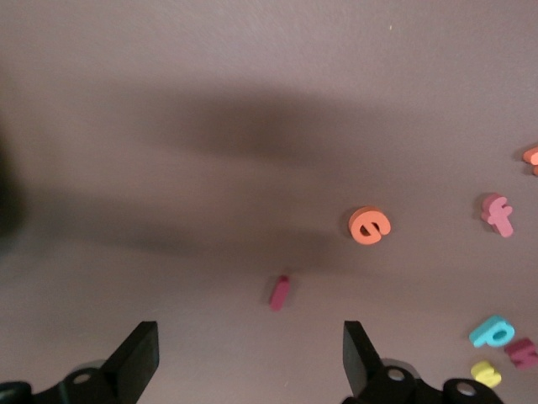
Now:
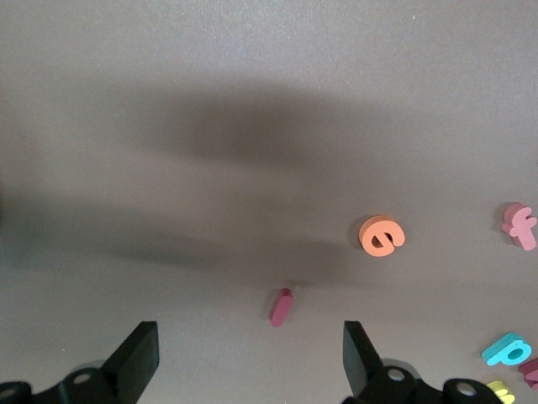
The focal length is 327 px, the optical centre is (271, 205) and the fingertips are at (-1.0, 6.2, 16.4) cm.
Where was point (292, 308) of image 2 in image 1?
[289, 294]
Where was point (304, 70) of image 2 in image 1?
[293, 76]
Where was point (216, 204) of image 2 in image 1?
[219, 198]
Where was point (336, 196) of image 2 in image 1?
[327, 189]
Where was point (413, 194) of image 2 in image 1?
[397, 186]
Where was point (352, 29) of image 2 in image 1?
[336, 40]
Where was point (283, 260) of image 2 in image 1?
[280, 249]
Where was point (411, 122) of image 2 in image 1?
[392, 121]
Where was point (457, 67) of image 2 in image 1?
[432, 71]
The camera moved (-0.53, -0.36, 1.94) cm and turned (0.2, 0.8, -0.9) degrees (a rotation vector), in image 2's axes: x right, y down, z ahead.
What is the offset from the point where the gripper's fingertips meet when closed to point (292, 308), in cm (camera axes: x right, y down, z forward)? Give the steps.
Match in image 1: (289, 294)
Lens distortion: small
Corrected for the turn = (289, 294) rotated by (-0.2, -0.8, 0.9) degrees = (283, 295)
Parallax in y = 295 − 308 = -13 px
Pixels from centre = 295 − 205 = 90 px
Depth = (focal length × move down − pixels from centre × move ahead) / parallax = (327 × (-0.36) − 90 × 1.94) / (-13) = (-117.72 − 174.6) / (-13) = -292.32 / (-13) = 22.5 cm
Right of the camera = (x − centre x) × depth / focal length = (292 − 271) × 22.5 / 327 = 1.4 cm
Down from the camera = (y − centre y) × depth / focal length = (308 − 205) × 22.5 / 327 = 7.1 cm
From the fingertips = (right, down, depth) − fingertips = (1.4, 7.1, 22.5) − (-1.0, 6.2, 16.4) = (2.4, 0.9, 6.1) cm
Would the fingertips close on that exact spot? no
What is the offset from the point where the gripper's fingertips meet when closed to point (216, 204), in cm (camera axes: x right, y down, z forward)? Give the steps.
Match in image 1: (219, 198)
Lens distortion: small
Corrected for the turn = (219, 198) rotated by (-0.2, -0.8, 0.9) degrees = (214, 198)
Parallax in y = 198 − 204 = -6 px, too small to triangulate
Estimated depth ≈ 19.0 cm
Right of the camera = (x − centre x) × depth / focal length = (216 − 271) × 19.0 / 327 = -3.2 cm
Down from the camera = (y − centre y) × depth / focal length = (204 − 205) × 19.0 / 327 = -0.1 cm
From the fingertips = (right, down, depth) − fingertips = (-3.2, -0.1, 19.0) − (-1.0, 6.2, 16.4) = (-2.2, -6.3, 2.6) cm
Would the fingertips close on that exact spot? no
